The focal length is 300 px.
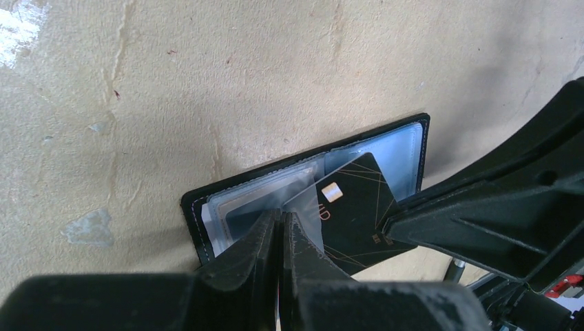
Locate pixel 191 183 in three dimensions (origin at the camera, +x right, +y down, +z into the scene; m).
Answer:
(-0.046, 0.007, 0.130)

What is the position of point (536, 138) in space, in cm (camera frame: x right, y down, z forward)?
(12.3, -1.5, 15.1)

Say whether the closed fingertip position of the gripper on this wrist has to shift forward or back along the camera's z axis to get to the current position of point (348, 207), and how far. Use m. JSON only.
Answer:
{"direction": "forward", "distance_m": 0.020}

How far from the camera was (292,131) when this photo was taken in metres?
0.148

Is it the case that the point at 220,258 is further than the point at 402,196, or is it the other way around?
the point at 402,196

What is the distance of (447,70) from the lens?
0.634ft

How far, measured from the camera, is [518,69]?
0.240 meters

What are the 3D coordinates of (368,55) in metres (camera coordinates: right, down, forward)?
(0.038, -0.059, 0.155)

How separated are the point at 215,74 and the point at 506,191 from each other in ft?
0.486

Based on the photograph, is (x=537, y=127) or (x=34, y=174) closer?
(x=34, y=174)

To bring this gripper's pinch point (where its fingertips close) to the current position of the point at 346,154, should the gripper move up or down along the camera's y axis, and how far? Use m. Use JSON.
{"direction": "up", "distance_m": 0.032}

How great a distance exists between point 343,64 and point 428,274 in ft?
0.782

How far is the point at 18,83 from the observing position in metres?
0.090

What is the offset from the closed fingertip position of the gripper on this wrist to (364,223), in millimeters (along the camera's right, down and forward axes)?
(48, 8, 26)

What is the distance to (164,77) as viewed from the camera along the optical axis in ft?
0.361

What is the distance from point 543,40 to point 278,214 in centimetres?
26.8

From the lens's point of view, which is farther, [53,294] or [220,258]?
[220,258]

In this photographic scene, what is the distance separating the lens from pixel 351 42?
0.482 feet

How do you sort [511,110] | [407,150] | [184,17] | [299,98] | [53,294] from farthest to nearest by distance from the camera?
[511,110]
[407,150]
[299,98]
[184,17]
[53,294]

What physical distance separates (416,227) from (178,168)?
0.131 metres

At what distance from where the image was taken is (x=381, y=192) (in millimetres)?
166

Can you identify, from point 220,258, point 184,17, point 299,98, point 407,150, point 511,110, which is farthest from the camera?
point 511,110

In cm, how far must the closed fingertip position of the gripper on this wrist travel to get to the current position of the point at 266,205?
1.0

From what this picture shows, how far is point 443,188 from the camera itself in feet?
0.545

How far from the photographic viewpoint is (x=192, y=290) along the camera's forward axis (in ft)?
0.116

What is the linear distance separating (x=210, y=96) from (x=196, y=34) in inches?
0.93

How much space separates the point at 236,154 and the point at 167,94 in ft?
0.128
